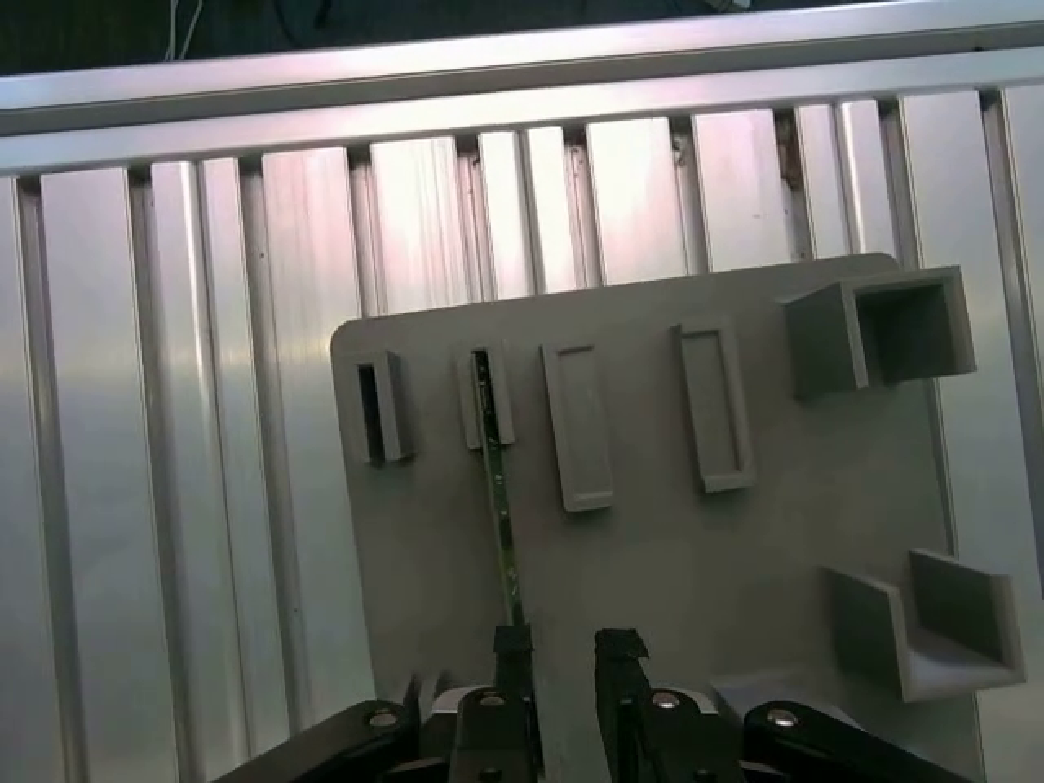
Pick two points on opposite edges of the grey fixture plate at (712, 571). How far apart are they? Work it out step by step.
True size ≈ 20.5 cm
Edges: (365, 587), (942, 512)
Apparent size = √((942 − 365)² + (587 − 512)²) = 582 px
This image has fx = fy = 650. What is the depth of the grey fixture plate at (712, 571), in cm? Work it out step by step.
Depth = focal length × true size / apparent size = 650 × 20.5 / 582 = 22.9 cm
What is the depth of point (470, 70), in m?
0.24
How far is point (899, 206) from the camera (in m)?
0.24
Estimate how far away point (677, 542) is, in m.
0.22
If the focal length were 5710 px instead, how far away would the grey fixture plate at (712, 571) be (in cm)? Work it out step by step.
Depth = focal length × true size / apparent size = 5710 × 20.5 / 582 = 201.1 cm
